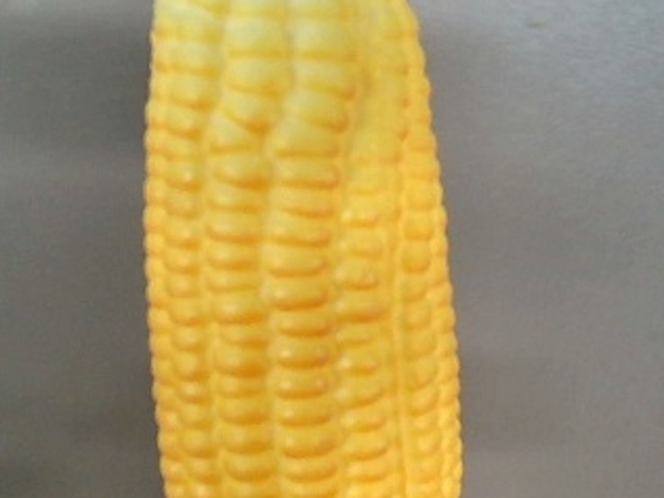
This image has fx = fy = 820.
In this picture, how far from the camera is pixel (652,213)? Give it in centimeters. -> 20.7
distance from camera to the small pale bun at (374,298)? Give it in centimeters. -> Not in the image
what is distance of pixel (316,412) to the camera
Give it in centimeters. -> 10.8
